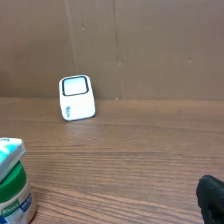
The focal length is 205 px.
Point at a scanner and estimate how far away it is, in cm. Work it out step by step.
Location: (77, 106)
Edges: (59, 100), (93, 94)
Apparent size = sqrt((93 - 59)^2 + (100 - 94)^2) = 35 px
Real size ≈ 9.1 cm
Depth = focal length * real size / apparent size = 205 * 9.1 / 35 = 53.3 cm
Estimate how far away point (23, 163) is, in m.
0.408
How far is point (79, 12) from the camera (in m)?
0.577
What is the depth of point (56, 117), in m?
0.582
